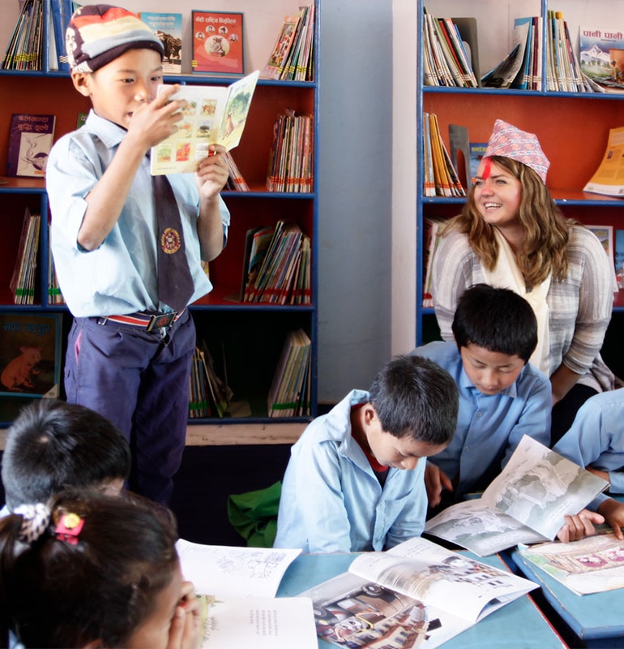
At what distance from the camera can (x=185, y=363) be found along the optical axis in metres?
1.83

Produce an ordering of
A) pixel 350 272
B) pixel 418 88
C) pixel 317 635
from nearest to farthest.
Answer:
pixel 317 635
pixel 418 88
pixel 350 272

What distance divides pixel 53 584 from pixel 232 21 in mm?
2954

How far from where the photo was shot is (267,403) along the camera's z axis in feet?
11.4

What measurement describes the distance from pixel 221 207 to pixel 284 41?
1512 mm

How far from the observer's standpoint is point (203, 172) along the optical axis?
5.68 ft

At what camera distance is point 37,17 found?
3.01 m

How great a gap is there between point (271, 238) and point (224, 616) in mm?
2257

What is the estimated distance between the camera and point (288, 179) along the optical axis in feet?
10.6

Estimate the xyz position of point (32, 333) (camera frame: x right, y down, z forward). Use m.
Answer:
(-1.21, 0.04, 3.35)

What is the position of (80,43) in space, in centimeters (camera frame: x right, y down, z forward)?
(-48, -58, 159)

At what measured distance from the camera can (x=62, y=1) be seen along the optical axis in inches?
116

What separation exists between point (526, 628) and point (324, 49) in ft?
9.40

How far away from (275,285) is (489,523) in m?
1.85

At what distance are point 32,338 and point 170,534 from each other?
2625 millimetres

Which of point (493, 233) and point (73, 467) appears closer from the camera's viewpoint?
point (73, 467)

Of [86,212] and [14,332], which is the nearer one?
[86,212]

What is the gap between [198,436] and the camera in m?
3.31

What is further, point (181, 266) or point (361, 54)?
point (361, 54)

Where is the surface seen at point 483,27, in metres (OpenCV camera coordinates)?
(0.76, -1.31, 3.41)

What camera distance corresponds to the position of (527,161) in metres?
2.56

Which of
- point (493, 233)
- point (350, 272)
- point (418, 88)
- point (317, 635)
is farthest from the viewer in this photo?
point (350, 272)

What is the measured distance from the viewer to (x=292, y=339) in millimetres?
3352
